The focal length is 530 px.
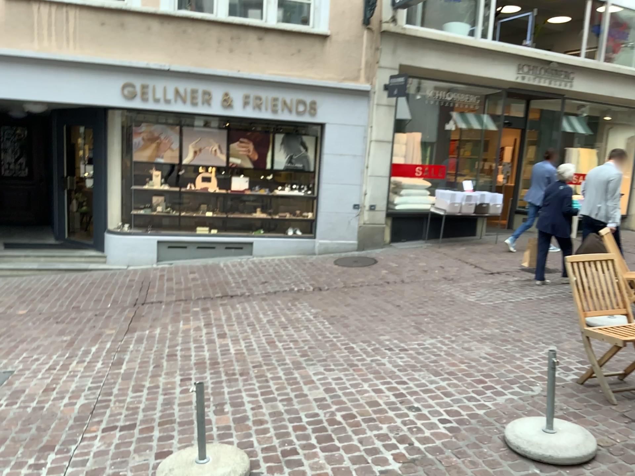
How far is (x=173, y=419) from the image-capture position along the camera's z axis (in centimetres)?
336

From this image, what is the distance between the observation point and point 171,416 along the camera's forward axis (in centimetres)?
340

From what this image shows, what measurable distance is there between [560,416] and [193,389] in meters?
2.43

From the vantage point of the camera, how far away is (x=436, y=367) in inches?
161

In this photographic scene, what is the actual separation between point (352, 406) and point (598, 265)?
208 centimetres

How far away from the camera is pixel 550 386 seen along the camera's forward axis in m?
2.60

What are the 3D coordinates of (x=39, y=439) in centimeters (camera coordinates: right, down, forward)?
(-164, 121, 319)

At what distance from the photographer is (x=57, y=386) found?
13.3ft

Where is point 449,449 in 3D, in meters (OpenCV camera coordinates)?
(0.74, 1.14, 2.86)

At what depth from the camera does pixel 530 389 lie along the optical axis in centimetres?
360

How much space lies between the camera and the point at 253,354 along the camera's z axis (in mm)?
4555

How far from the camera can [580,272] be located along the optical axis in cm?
389

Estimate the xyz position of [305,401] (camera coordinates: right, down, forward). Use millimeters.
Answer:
(-48, 1086, 3523)

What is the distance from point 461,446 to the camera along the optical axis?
9.46ft
